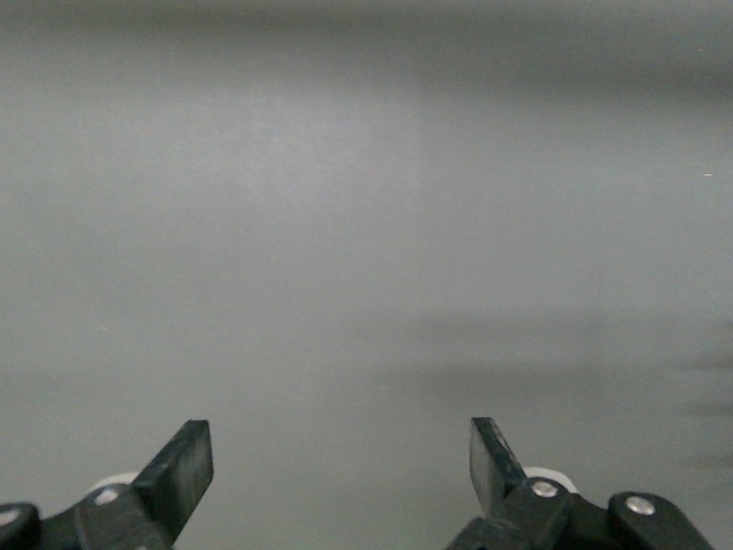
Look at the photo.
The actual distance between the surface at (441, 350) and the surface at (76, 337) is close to 50 cm.
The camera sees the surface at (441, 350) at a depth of 60 cm.
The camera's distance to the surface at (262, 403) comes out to 61 cm.
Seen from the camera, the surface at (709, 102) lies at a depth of 55 cm.
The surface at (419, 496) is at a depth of 63 cm.
